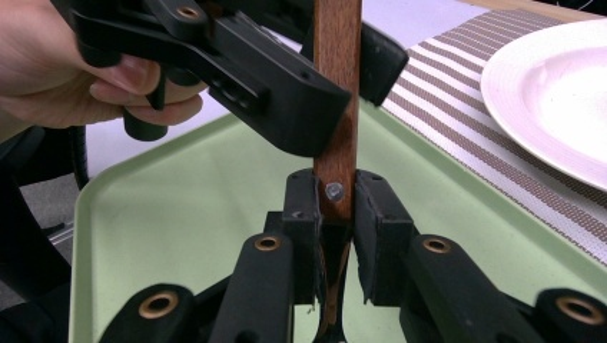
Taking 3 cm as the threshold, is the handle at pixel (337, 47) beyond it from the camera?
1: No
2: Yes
2: Yes
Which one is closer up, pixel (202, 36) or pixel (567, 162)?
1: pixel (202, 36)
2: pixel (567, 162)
1: pixel (202, 36)
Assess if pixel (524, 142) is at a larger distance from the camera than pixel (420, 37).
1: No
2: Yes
1: No
